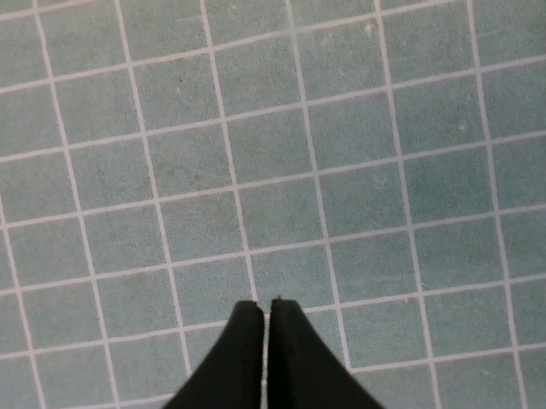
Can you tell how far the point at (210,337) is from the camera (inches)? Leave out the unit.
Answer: 12.1
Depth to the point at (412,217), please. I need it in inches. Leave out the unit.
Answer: 11.7
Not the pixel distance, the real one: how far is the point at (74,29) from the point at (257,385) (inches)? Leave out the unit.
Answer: 10.7
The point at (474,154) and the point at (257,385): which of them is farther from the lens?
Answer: point at (474,154)
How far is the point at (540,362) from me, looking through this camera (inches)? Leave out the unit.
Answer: 11.9
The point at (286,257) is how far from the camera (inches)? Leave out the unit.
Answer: 11.9
